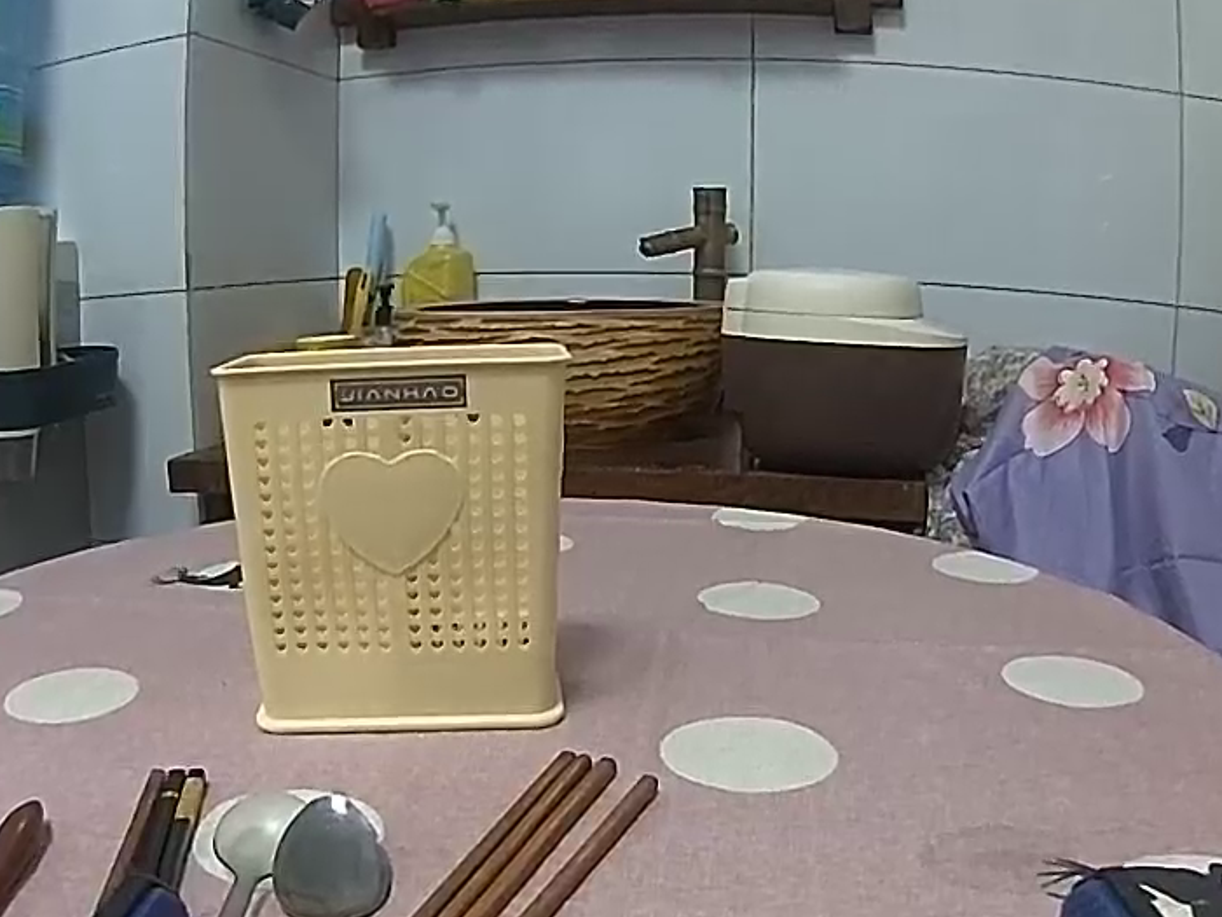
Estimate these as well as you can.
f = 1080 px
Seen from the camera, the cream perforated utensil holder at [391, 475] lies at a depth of 413 millimeters.
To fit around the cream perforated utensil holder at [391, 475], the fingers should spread 130 millimeters.
